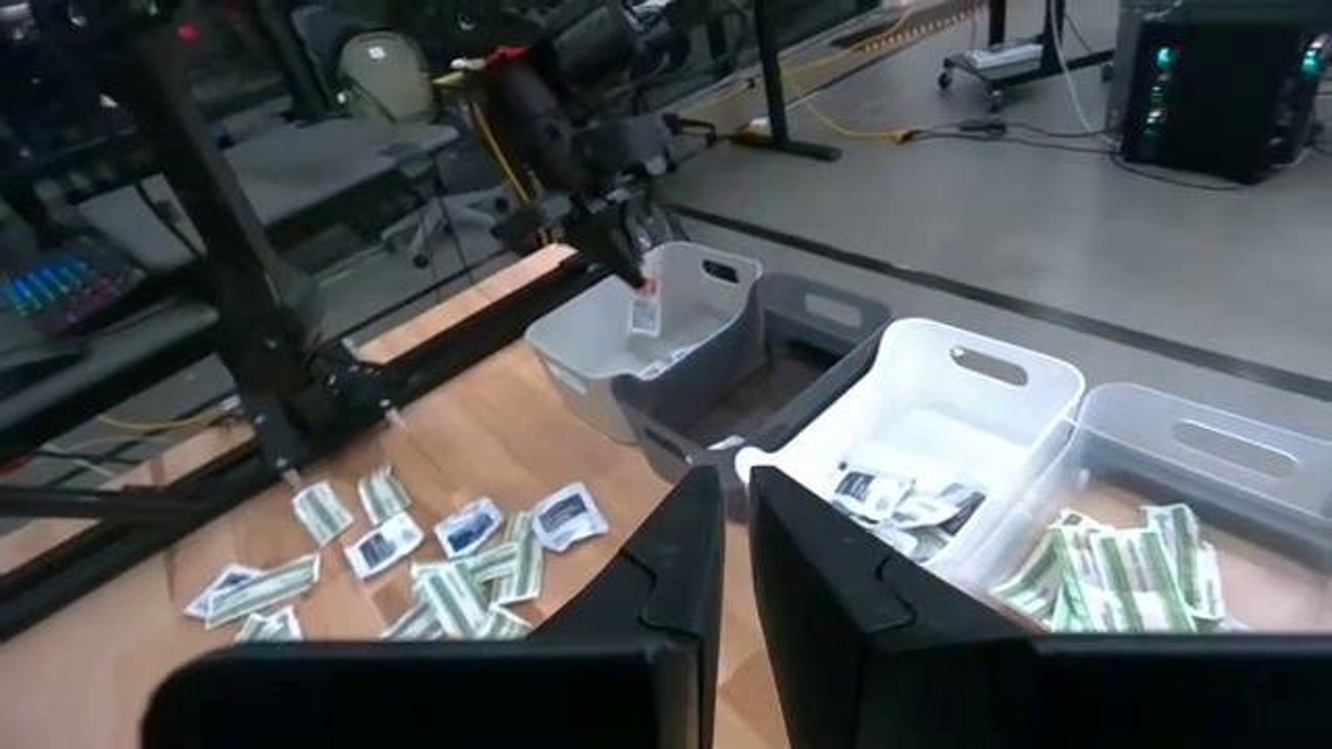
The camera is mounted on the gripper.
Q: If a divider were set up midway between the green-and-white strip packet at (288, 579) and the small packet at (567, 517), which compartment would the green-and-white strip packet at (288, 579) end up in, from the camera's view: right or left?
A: Left
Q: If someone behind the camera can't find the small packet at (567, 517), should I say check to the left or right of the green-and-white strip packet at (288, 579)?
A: Right
